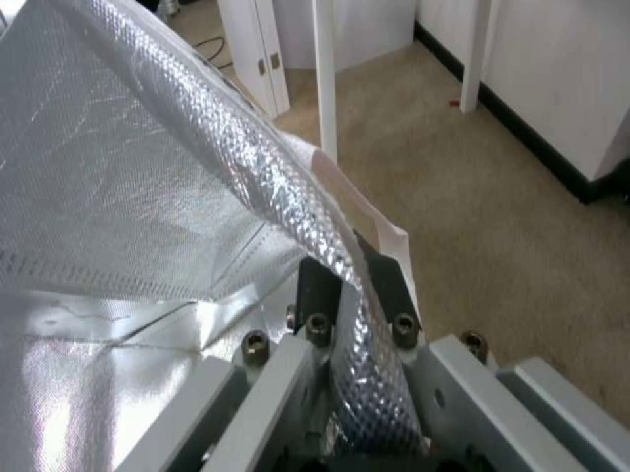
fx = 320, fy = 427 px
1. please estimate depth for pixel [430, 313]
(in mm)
~757 mm
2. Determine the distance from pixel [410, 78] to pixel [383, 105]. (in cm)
~17.0 cm
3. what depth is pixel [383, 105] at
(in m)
~1.226 m
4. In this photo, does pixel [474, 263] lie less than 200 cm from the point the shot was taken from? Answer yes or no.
yes
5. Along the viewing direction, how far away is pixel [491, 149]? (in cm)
~101.0 cm
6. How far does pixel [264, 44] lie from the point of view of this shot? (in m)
~1.151 m
